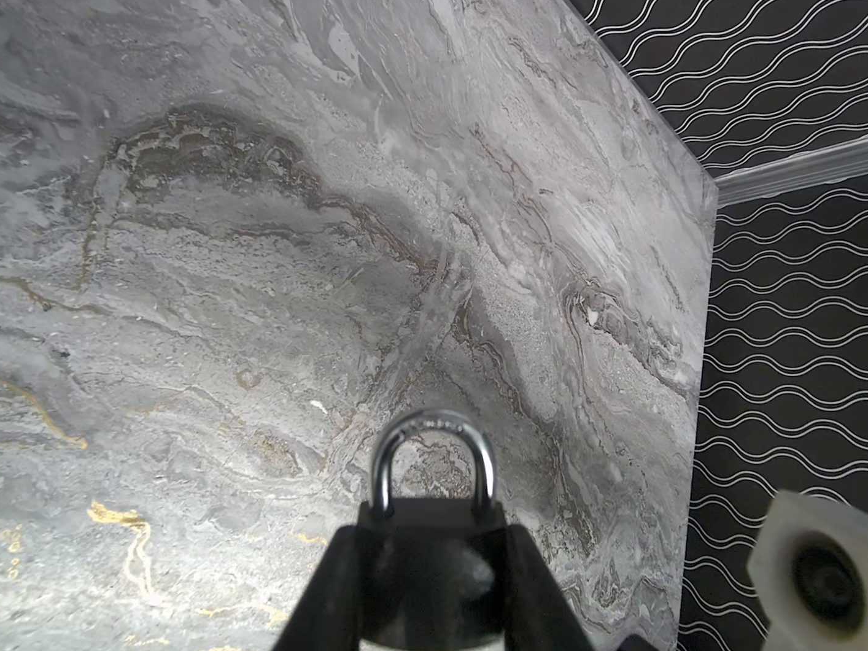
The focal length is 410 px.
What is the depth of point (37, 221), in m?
0.21
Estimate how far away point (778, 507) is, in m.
0.11
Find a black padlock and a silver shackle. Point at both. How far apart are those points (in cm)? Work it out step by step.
Black padlock: pixel (430, 542), depth ≈ 8.1 cm
Silver shackle: pixel (430, 419), depth ≈ 8.5 cm
Difference across the image ≈ 2.2 cm
Depth difference = 8.5 - 8.1 = 0.4 cm
Straight-line distance = √(difference across the image² + depth difference²) = √(2.2² + 0.4²) = 2.2 cm
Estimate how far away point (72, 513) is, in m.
0.21
